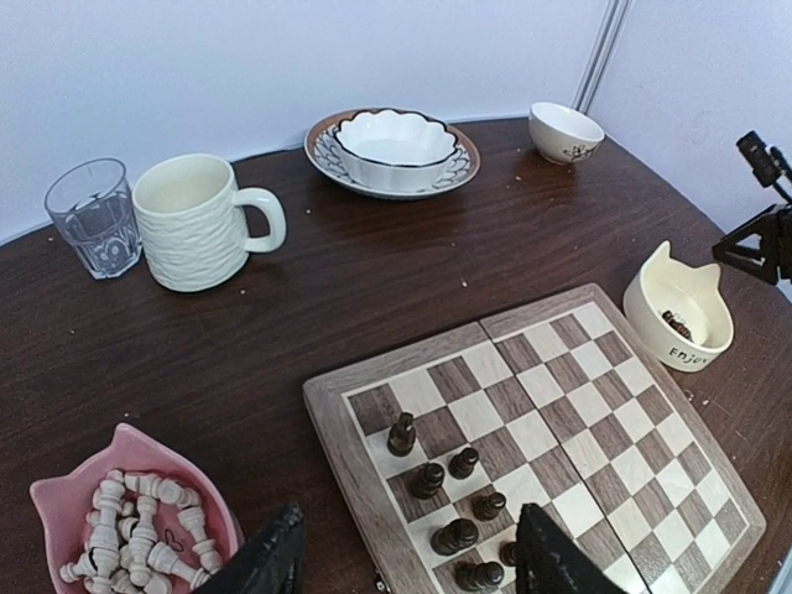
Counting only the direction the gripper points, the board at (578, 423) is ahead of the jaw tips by 6.2 in.
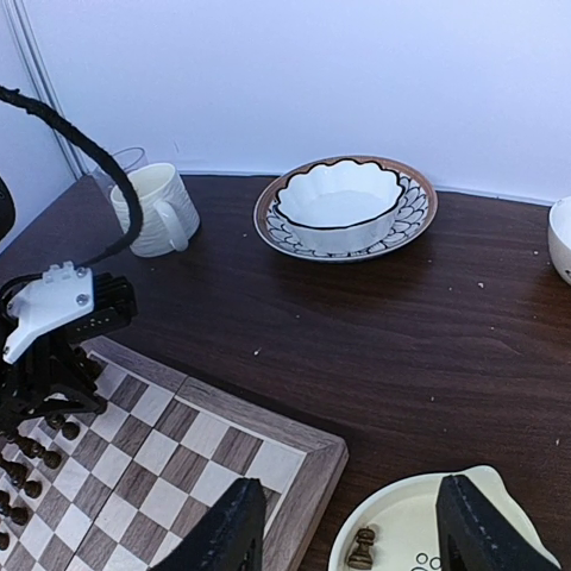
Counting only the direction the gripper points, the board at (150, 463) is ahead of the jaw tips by 4.7 in.
